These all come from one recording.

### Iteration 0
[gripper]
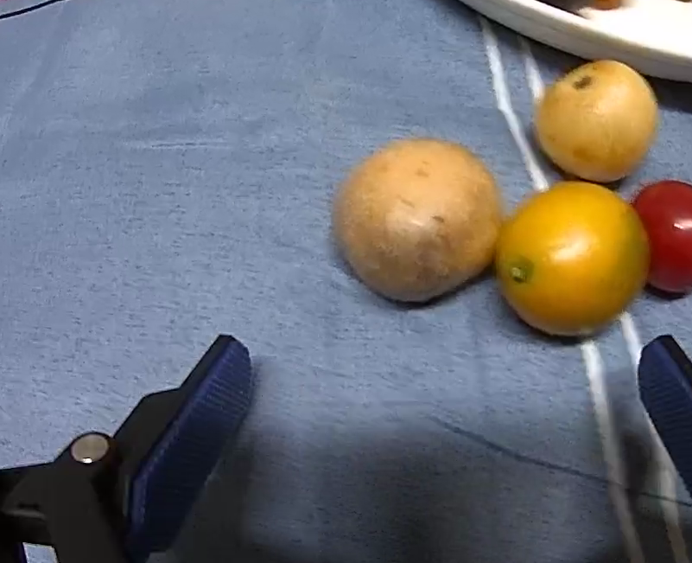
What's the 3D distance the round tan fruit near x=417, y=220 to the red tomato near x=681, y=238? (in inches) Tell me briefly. Just about 2.7 inches.

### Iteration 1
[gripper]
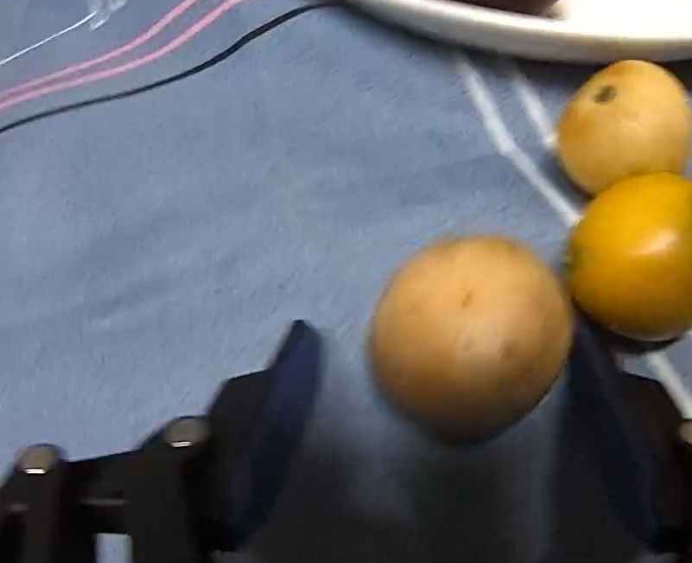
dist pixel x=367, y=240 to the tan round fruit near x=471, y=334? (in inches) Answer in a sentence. I get 2.0 inches.
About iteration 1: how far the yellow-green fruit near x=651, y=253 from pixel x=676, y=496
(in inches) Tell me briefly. About 1.9 inches.

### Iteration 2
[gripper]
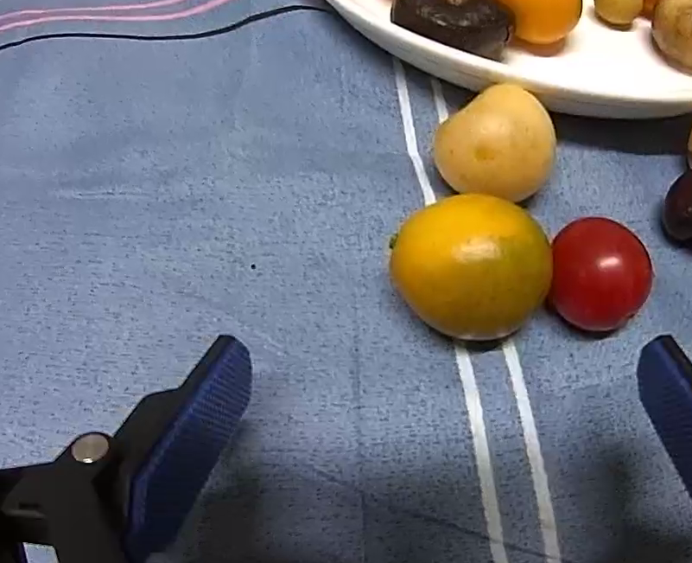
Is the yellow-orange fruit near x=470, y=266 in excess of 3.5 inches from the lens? Yes
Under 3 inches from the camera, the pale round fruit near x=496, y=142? No

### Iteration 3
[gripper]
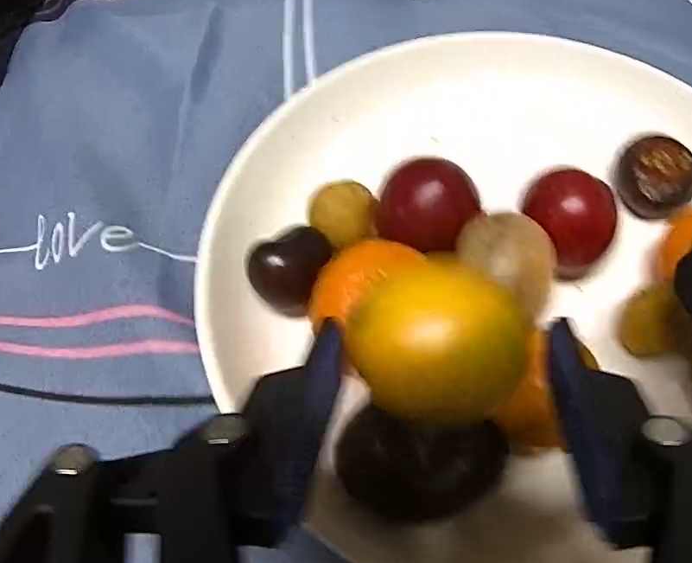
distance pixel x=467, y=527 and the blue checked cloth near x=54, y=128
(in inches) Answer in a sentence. That's roughly 11.3 inches.
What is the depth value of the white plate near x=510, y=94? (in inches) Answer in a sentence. It's about 9.5 inches away.
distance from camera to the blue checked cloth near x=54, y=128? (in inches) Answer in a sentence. It's roughly 10.6 inches from the lens.

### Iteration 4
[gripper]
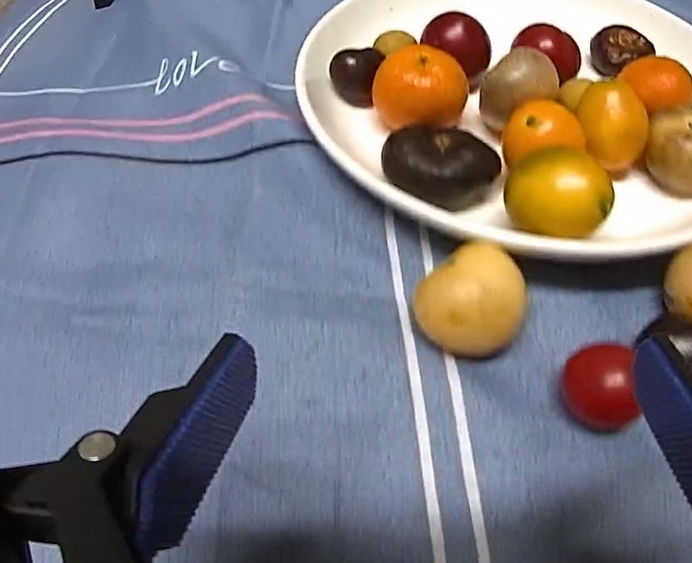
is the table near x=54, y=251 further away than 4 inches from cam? Yes
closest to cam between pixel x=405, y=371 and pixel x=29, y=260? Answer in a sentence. Pretty sure it's pixel x=405, y=371.
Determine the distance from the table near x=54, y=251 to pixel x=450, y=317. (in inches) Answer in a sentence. I get 7.3 inches.

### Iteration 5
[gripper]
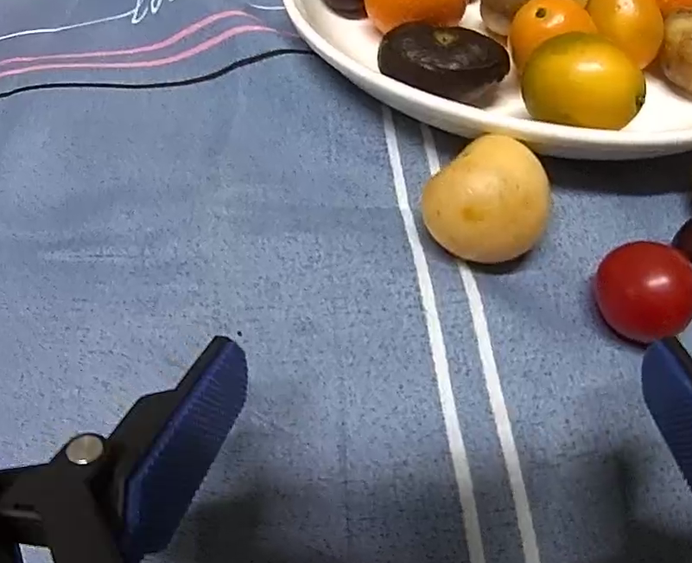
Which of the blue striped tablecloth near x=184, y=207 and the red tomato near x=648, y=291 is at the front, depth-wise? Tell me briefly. The red tomato, it seems.
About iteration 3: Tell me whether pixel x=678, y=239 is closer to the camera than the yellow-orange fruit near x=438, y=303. No
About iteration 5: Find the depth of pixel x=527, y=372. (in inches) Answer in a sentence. The depth is 5.6 inches.
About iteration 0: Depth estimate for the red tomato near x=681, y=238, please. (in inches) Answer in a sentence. I'd estimate 4.6 inches.
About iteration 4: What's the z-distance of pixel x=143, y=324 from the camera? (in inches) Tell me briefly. Roughly 8.1 inches from the viewpoint.
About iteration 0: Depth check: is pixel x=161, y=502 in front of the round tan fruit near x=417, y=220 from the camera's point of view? Yes
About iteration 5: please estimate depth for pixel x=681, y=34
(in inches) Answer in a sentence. Pixel x=681, y=34 sits about 6.8 inches away.
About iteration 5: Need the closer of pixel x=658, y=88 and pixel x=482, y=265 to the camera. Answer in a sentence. Pixel x=482, y=265 is closer.
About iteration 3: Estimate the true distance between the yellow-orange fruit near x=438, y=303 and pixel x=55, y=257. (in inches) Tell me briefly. Around 7.6 inches.
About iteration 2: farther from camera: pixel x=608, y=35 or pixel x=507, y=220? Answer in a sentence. Pixel x=608, y=35 is further.
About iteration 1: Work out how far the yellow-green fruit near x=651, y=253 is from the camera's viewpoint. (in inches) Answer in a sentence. The yellow-green fruit near x=651, y=253 sits about 3.6 inches away.
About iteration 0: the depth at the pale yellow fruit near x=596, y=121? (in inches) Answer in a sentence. Its depth is about 5.2 inches.
